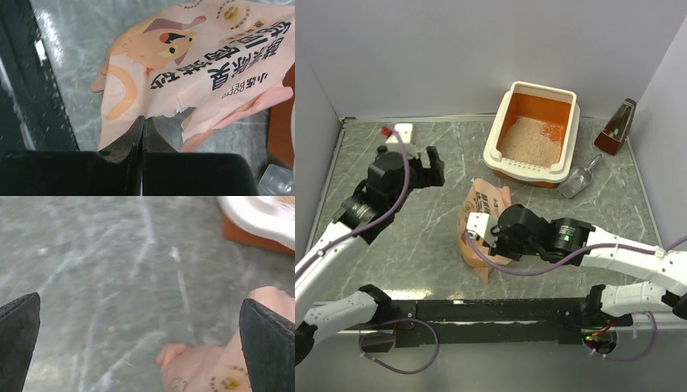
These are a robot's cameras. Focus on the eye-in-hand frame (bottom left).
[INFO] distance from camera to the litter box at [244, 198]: 40.2 cm.
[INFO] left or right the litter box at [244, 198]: Right.
